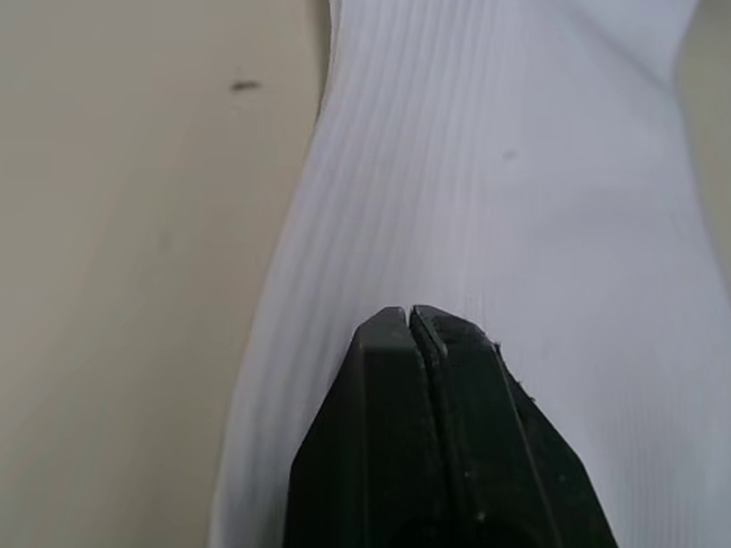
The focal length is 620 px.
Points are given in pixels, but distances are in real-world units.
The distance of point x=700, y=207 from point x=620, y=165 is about 2.0 cm.
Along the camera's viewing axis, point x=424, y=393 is 6.7 cm out.
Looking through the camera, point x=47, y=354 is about 10.8 cm away.
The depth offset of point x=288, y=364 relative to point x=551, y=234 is -2.4 cm.
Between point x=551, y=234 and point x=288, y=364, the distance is 5.5 cm.
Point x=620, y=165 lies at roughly 12.6 cm from the camera.
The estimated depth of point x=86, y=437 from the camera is 10.0 cm.
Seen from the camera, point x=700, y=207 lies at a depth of 12.9 cm.
